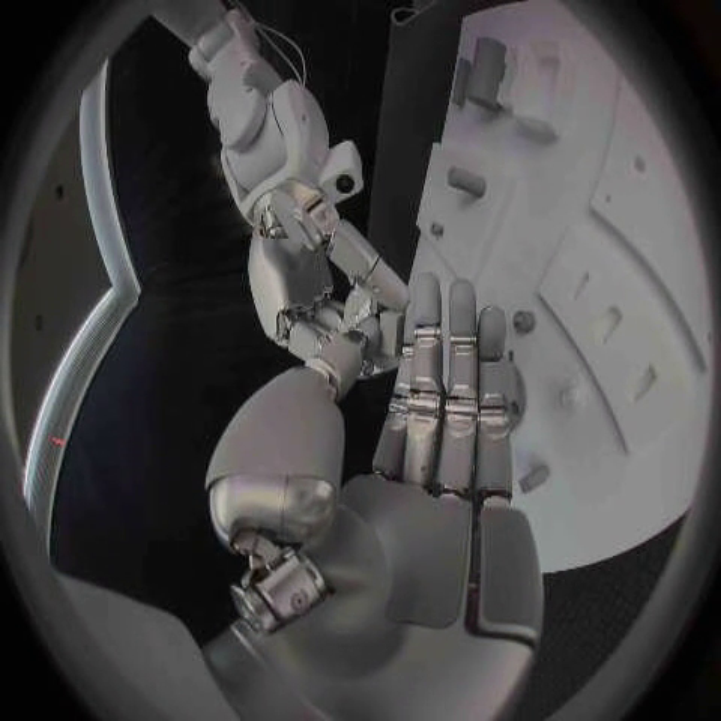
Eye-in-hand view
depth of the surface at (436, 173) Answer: 216 millimeters.
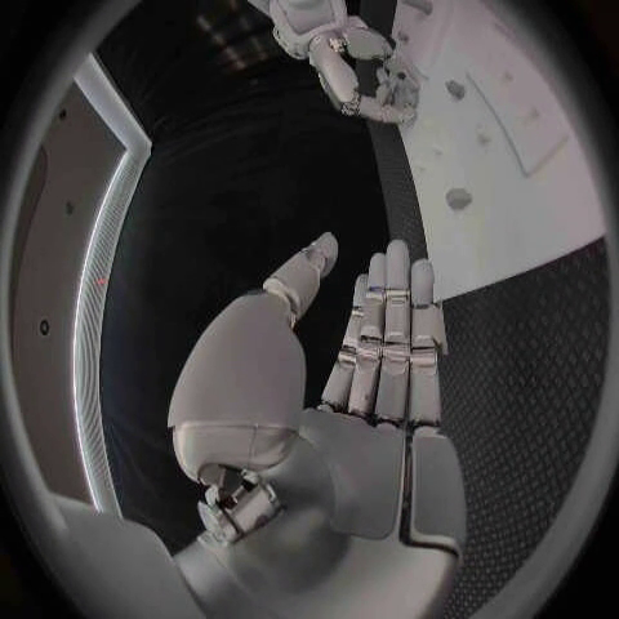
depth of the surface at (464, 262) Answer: 152 millimeters.
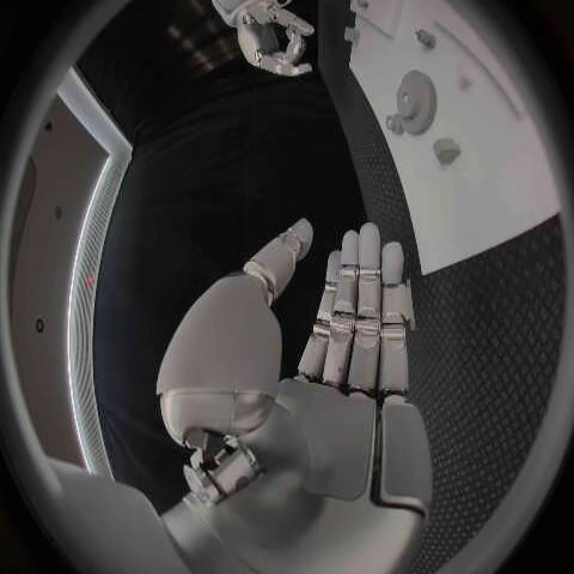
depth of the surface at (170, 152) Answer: 895 millimeters.
